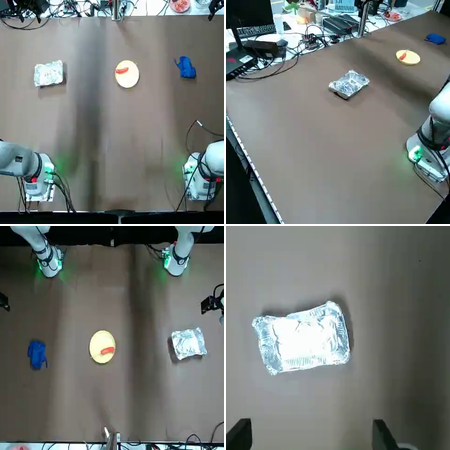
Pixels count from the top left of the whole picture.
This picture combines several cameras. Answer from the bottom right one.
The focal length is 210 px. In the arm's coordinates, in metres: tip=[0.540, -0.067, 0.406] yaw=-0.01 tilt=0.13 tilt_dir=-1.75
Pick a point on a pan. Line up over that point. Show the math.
Pan: at (301, 338)
Spot straight below the gripper: (327, 336)
Offset right in the image: about -0.068 m
Offset up in the image: about -0.005 m
Image right, in the arm's axes = (cos(yaw), sin(yaw)) = (cos(-0.01), sin(-0.01)) = (1.000, -0.010)
Image up, in the arm's axes = (-sin(yaw), cos(yaw)) = (0.010, 1.000)
Move = offset right * image right + offset up * image up = -0.068 * (1.000, -0.010) + (-0.005) * (0.010, 1.000) = (-0.068, -0.004) m
New position = tip + move = (0.540, -0.067) + (-0.068, -0.004) = (0.472, -0.071) m
Distance to move = sqrt((-0.068)^2 + (-0.004)^2) = 0.068 m
Lined up before moving (within 0.02 m)? 0.068 >= 0.02, so no
